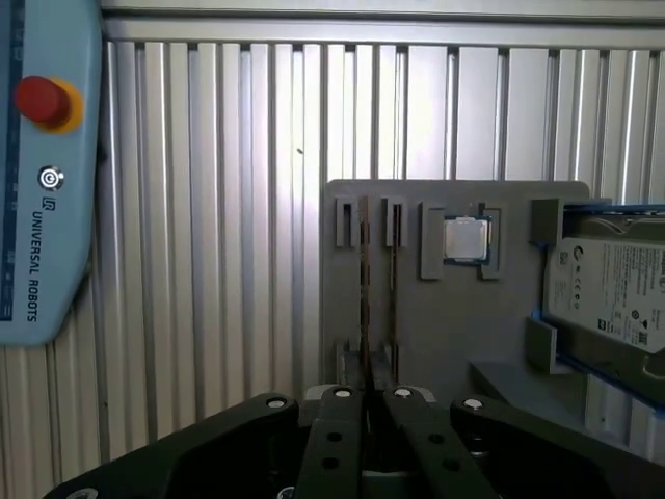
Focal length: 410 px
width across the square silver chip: 3.3 centimeters
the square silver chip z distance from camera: 30.8 centimeters
